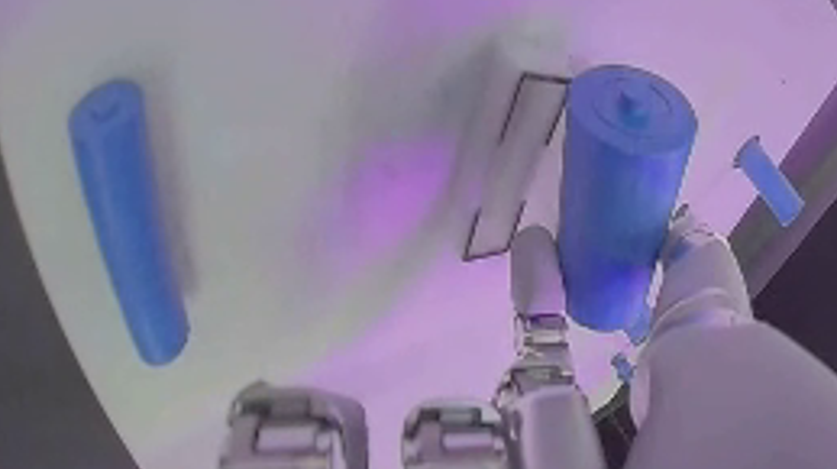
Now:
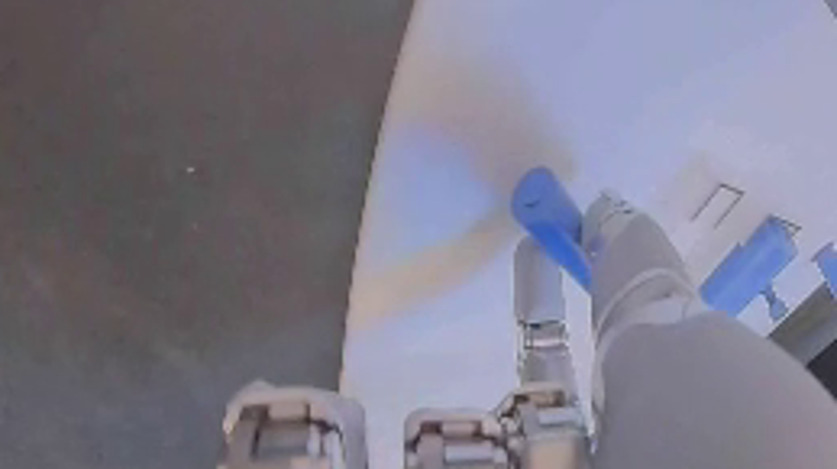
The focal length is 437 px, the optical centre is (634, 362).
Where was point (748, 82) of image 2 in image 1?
out of view
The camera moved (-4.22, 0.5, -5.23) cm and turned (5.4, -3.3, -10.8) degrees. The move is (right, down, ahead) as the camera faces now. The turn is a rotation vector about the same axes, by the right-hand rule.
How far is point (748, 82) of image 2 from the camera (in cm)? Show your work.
Same point in image 1: out of view, so can't triangulate
Depth ≈ 13.7 cm
